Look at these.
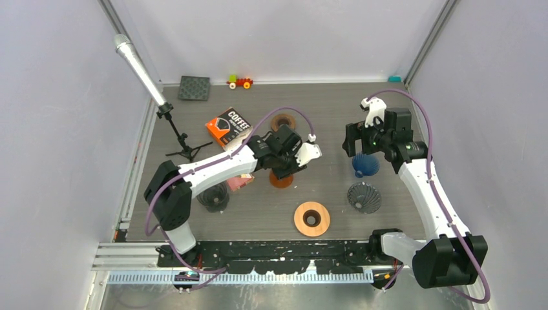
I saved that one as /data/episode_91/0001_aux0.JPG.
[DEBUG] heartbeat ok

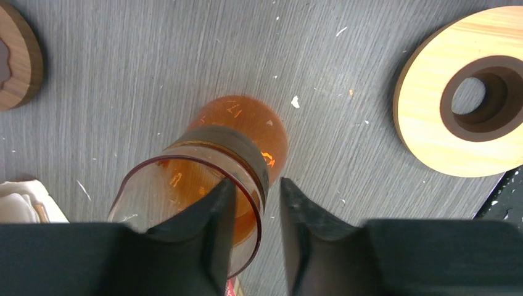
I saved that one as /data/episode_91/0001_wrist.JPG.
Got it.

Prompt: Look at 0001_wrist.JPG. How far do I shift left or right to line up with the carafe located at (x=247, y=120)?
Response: Left 0.9 centimetres

